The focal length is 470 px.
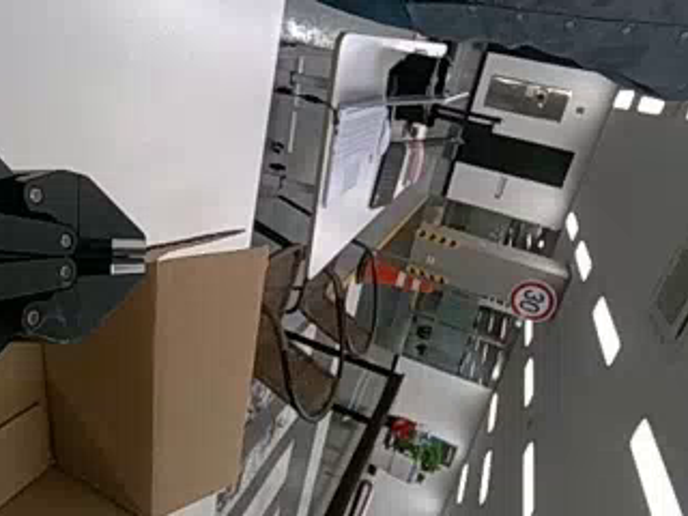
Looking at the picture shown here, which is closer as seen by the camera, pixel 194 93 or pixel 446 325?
pixel 194 93

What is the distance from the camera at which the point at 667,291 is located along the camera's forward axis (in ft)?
13.068

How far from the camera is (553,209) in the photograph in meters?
9.177

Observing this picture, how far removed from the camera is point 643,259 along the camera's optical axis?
474.6 cm

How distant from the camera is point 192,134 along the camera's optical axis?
1.366 ft

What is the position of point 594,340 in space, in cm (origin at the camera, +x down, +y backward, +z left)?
(94.8, -536.7, -285.9)

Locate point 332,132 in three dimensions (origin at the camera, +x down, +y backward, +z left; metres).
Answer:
(-0.278, -1.028, 0.027)

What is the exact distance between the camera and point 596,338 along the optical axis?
533.1cm

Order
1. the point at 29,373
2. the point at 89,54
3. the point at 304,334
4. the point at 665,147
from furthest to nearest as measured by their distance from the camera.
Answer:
the point at 665,147, the point at 304,334, the point at 29,373, the point at 89,54

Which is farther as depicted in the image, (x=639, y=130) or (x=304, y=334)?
(x=639, y=130)

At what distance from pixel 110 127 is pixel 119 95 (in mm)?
24

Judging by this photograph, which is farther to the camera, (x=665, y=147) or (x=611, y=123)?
(x=611, y=123)

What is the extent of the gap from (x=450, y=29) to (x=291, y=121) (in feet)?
4.957

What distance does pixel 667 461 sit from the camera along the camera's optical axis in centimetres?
322.3

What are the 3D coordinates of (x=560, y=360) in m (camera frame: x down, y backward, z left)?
(1.417, -6.496, -2.986)

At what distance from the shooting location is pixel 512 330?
9.081 meters

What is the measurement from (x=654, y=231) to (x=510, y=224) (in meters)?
4.800

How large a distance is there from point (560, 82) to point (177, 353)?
9.826 metres

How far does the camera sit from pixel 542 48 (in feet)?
2.936

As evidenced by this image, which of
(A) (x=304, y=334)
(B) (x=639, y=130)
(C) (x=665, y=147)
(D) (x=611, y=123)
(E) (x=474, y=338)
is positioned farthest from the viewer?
(E) (x=474, y=338)

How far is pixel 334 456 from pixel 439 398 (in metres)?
4.432

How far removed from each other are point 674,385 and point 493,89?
7.001 m

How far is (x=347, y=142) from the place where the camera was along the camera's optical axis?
1123mm
